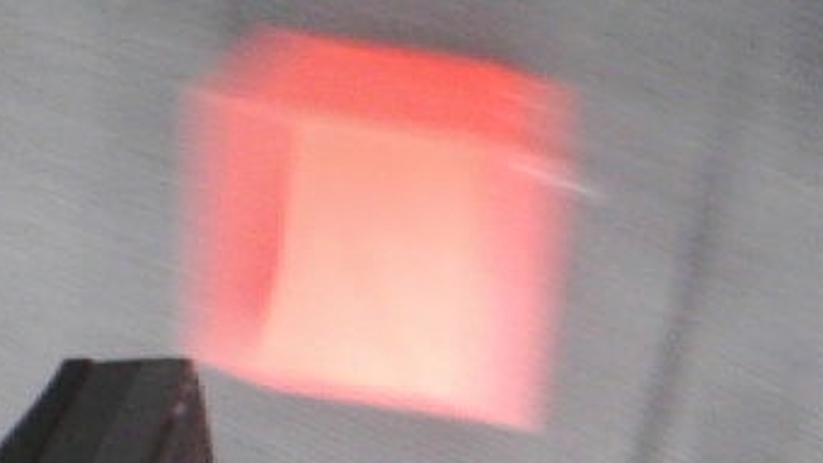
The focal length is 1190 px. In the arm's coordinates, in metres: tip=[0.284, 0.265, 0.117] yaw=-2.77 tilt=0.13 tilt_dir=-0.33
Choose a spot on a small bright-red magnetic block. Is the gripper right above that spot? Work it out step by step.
Small bright-red magnetic block: pixel (376, 190)
Going straight down, the gripper lands at: (540, 237)
Error right in the image ~ -0.019 m
Error up in the image ~ 0.011 m
Image right, in the arm's axes = (cos(yaw), sin(yaw)) = (cos(-2.77), sin(-2.77)) = (-0.932, -0.363)
Image up, in the arm's axes = (-sin(yaw), cos(yaw)) = (0.363, -0.932)
Move = error right * image right + error up * image up = -0.019 * (-0.932, -0.363) + 0.011 * (0.363, -0.932) = (0.022, -0.003) m
Target = tip + move = (0.284, 0.265) + (0.022, -0.003) = (0.306, 0.262) m
Distance to move = sqrt(0.022**2 + (-0.003)**2) = 0.022 m
Lined up (within 0.02 m)? 0.022 >= 0.02, so no
